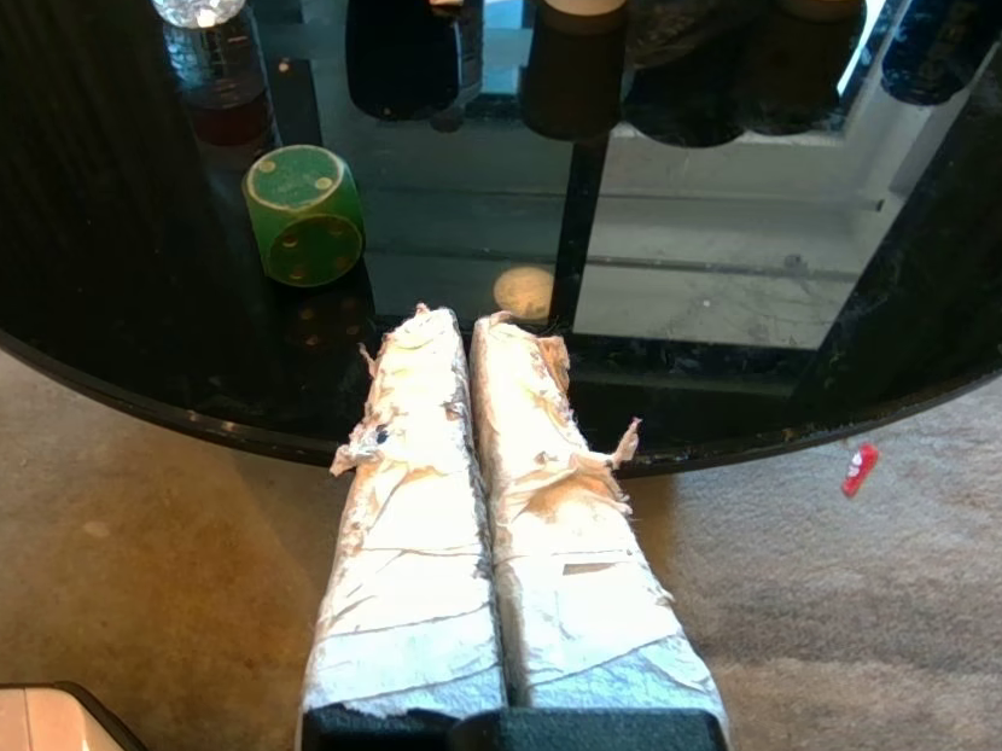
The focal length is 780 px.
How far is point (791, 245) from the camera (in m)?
0.397
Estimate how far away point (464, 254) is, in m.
0.405
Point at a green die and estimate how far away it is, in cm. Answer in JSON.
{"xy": [301, 191], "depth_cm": 35.9}
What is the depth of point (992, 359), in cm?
34.6
